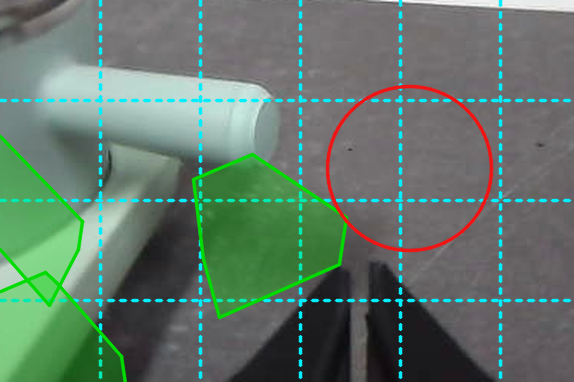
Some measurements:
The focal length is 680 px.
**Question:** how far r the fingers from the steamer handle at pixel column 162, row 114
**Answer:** 143 mm

